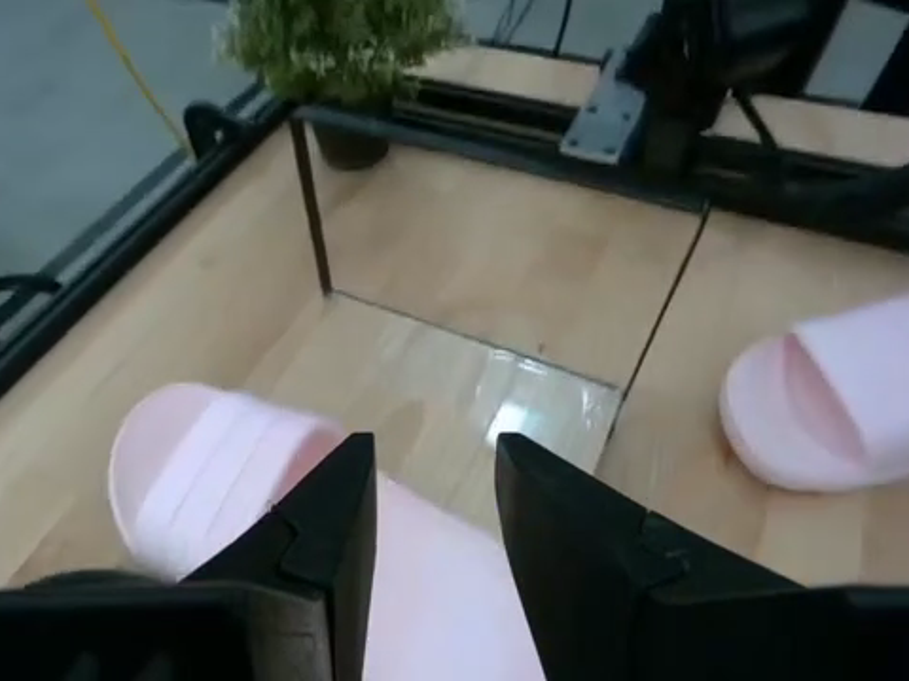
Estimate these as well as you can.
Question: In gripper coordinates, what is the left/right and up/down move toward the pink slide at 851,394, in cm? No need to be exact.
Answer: right: 25; down: 8

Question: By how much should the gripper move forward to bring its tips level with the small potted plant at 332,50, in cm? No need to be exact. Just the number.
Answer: 38

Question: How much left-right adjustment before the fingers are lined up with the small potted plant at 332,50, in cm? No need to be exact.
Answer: left: 4

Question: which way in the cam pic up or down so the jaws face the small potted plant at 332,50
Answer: up

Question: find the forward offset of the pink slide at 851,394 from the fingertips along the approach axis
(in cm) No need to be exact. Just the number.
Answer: 21

